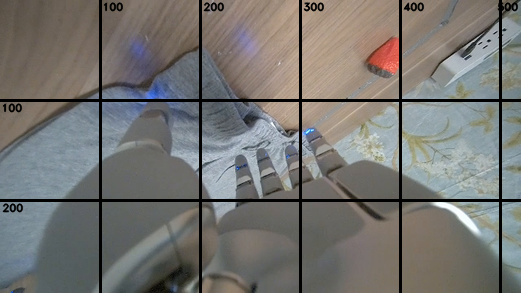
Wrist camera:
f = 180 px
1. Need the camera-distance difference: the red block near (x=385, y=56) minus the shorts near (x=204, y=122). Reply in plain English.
2.4 inches, approximately.
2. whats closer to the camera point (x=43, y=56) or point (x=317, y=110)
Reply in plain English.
Looks like point (x=43, y=56).
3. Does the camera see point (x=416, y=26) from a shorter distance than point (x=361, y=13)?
Nope
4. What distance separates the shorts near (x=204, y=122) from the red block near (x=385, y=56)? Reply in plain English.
Best guess: 10.8 inches.
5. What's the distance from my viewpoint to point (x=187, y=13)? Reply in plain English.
Depth: 5.0 inches.
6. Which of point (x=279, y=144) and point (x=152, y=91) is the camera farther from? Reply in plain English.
Point (x=279, y=144), by depth.
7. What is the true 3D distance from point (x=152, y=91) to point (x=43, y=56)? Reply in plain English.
Just about 2.4 inches.
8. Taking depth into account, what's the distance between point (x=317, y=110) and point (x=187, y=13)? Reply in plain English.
About 10.9 inches, straight-line.
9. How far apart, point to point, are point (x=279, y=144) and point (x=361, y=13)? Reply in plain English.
Straight line: 7.7 inches.
